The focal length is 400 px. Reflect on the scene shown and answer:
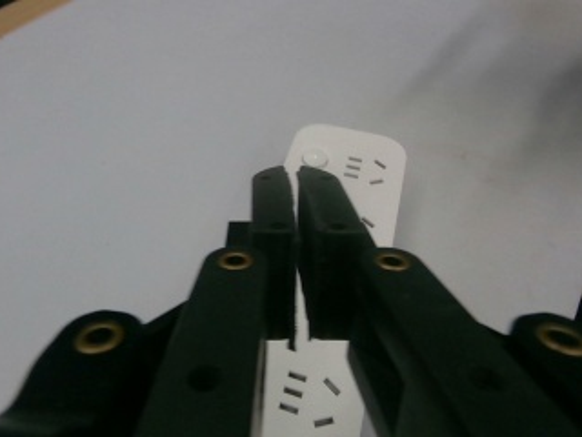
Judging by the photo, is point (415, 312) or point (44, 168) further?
point (44, 168)

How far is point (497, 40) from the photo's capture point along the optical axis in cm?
36.3

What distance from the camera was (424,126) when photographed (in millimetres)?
296

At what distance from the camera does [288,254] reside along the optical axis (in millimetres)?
84

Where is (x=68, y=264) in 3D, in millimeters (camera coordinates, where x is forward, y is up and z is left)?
(225, -28, 133)

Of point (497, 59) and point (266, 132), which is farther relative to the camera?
point (497, 59)

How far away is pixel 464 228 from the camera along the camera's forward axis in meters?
0.245

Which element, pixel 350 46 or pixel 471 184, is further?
pixel 350 46

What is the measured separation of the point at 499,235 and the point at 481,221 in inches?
0.51

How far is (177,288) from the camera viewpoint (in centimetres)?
21.8

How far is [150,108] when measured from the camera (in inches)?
12.14

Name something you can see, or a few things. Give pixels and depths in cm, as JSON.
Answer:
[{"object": "strip", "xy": [351, 173], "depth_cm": 22.8}]

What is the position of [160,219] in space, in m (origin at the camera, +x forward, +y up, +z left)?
(0.246, -0.001, 0.083)

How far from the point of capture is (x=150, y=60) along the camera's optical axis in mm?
347

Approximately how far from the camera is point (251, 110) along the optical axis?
307 mm

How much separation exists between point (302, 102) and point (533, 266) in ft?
0.629

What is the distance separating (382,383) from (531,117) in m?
0.301

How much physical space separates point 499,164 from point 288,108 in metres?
0.154
